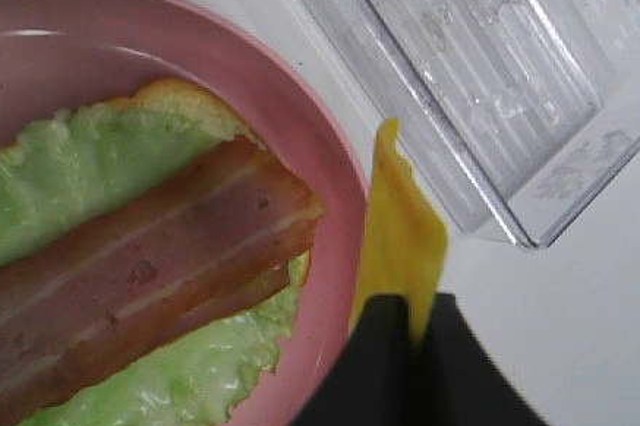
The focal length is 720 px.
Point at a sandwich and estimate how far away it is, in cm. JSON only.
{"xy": [126, 248], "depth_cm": 23.6}
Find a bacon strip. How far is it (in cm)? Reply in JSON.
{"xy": [54, 321], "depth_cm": 22.2}
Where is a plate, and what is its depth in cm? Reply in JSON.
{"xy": [35, 46], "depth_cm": 25.6}
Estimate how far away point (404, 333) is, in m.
0.103
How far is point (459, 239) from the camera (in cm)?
34.3
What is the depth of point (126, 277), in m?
0.235
